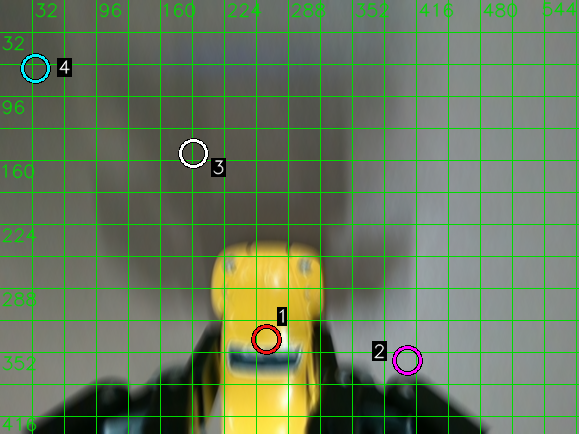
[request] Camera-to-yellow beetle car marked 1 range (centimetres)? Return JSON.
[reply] {"answer_cm": 12.8}
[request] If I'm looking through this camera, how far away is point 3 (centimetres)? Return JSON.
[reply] {"answer_cm": 15.0}
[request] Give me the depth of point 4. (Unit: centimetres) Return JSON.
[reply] {"answer_cm": 14.9}
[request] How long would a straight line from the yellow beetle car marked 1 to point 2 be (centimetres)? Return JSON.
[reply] {"answer_cm": 7.4}
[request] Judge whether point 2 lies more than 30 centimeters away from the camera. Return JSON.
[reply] {"answer": false}
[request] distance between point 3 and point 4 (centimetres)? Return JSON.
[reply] {"answer_cm": 7.7}
